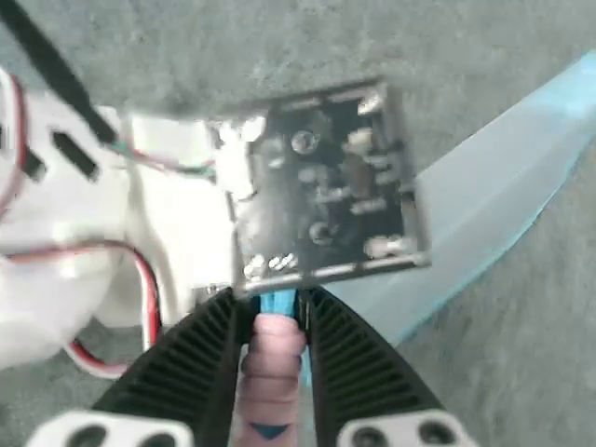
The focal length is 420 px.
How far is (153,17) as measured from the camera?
0.261 metres

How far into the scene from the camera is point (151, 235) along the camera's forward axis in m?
0.248

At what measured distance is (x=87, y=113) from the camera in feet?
0.815

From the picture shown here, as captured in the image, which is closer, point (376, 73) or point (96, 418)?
point (96, 418)

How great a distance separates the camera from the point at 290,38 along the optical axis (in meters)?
0.281

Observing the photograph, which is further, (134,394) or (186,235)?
(186,235)

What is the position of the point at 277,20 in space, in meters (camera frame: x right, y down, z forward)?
(-0.020, -0.135, 0.279)

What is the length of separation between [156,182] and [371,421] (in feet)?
0.704

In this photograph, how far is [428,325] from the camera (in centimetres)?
29.0

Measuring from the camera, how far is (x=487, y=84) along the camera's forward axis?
31.5 centimetres

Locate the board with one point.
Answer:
(318, 196)

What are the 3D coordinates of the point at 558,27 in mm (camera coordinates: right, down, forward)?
(199, -155, 332)

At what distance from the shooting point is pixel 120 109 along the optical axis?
254mm

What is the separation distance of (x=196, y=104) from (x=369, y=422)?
23.1cm

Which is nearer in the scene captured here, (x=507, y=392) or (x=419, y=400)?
(x=419, y=400)

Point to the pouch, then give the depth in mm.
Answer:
[484, 196], 306 mm

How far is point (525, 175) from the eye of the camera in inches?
12.42

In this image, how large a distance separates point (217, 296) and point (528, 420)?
288 millimetres

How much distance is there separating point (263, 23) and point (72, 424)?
10.41 inches
